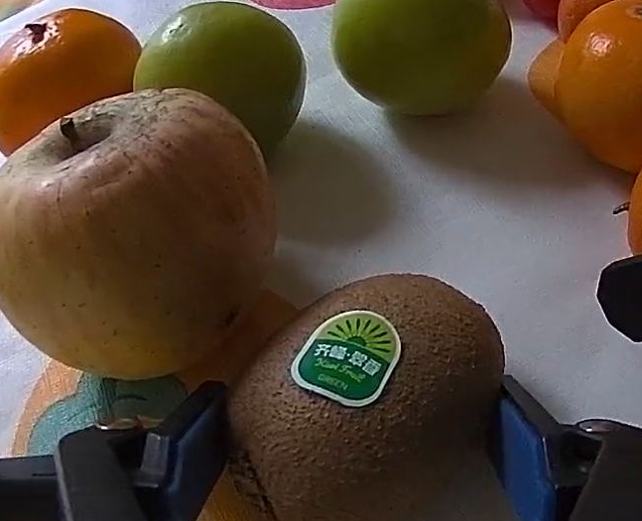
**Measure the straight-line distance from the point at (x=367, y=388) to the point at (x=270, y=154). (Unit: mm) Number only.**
116

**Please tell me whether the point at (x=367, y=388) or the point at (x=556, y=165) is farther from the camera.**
point at (x=556, y=165)

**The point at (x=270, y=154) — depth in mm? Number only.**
225

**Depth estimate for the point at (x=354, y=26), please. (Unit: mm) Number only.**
210

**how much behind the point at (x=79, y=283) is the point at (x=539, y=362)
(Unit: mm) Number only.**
24

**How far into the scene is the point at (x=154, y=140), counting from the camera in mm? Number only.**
149

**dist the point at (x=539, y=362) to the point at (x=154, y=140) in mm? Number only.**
101

